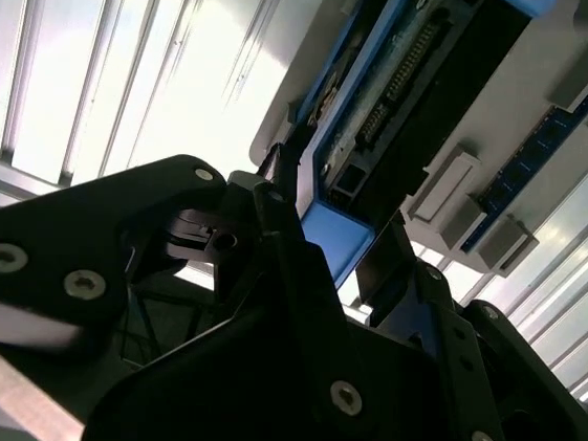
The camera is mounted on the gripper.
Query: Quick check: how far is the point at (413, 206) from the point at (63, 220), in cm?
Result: Roughly 24.7 cm
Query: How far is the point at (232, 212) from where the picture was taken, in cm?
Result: Roughly 11.0 cm
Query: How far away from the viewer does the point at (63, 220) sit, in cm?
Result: Roughly 7.3 cm
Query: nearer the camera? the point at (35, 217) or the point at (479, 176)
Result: The point at (35, 217)
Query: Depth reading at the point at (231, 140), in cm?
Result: Roughly 27.9 cm
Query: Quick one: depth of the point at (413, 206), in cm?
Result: Roughly 28.8 cm
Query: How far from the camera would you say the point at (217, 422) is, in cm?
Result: Roughly 6.1 cm
